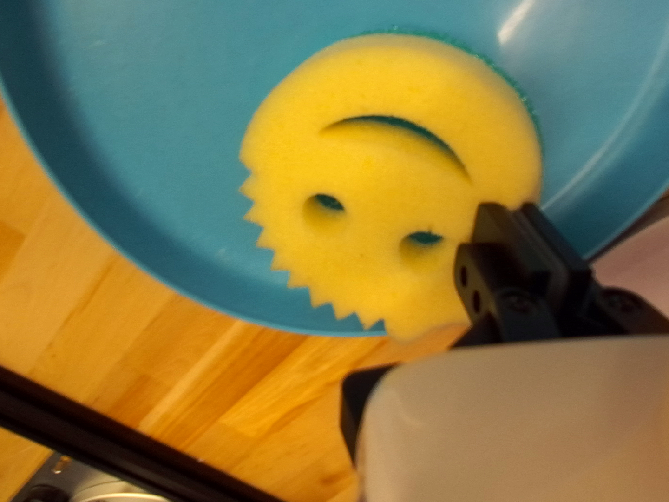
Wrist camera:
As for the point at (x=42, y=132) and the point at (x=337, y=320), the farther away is the point at (x=337, y=320).
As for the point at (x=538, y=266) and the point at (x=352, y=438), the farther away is the point at (x=538, y=266).
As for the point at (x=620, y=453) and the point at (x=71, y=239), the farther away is the point at (x=71, y=239).
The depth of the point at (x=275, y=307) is 226 mm.
